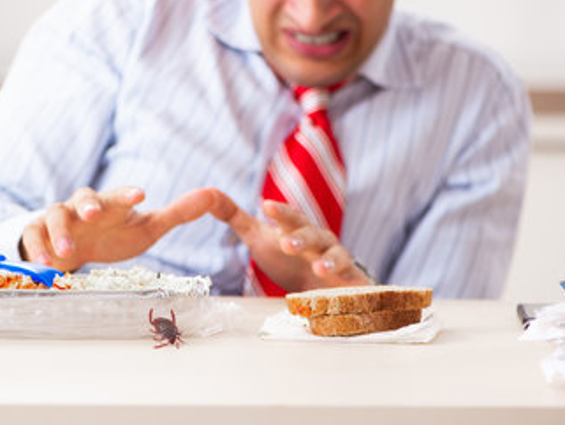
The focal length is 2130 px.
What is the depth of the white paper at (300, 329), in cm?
227.6
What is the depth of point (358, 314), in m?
2.284
